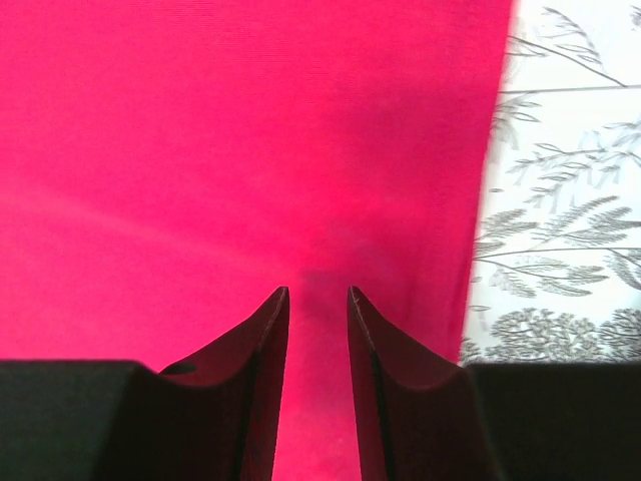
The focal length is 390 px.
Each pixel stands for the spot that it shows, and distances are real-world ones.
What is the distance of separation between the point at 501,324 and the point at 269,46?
0.457ft

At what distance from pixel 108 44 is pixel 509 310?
198 millimetres

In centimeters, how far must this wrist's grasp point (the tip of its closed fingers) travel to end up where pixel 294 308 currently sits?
3.2

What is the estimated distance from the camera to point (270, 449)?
0.096 meters

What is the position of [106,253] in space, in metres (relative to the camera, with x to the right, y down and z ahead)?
(-0.109, 0.004, 0.199)

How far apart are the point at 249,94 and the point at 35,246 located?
0.153 metres

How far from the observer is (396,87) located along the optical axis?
140 millimetres

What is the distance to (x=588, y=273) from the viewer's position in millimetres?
139

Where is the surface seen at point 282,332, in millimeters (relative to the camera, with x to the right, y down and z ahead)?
(-12, 27, 120)

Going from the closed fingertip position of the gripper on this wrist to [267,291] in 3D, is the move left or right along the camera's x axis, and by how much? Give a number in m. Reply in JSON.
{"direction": "left", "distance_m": 0.023}

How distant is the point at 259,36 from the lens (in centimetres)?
14.8

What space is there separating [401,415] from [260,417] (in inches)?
1.61

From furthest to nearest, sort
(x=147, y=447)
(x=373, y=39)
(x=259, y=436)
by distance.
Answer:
(x=373, y=39) → (x=259, y=436) → (x=147, y=447)

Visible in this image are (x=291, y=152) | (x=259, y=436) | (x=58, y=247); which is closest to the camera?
(x=259, y=436)

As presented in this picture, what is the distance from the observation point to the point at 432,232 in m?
0.151

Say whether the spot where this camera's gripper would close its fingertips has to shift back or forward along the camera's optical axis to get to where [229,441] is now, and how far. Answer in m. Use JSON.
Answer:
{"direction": "back", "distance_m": 0.090}

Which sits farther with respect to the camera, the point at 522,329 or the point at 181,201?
the point at 181,201

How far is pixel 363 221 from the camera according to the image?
0.157m

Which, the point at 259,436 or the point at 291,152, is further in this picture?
the point at 291,152

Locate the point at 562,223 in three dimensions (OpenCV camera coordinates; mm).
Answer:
(85, -7, 137)

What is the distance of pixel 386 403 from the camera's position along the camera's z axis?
58mm

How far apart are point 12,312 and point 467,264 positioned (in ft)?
0.844

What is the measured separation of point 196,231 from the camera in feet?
0.592

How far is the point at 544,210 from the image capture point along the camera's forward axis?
0.452 ft

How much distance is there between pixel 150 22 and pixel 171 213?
0.079 metres

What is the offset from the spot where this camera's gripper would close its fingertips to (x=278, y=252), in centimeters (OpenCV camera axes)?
(-1.7, -1.6, 2.3)

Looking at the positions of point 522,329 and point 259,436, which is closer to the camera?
point 259,436
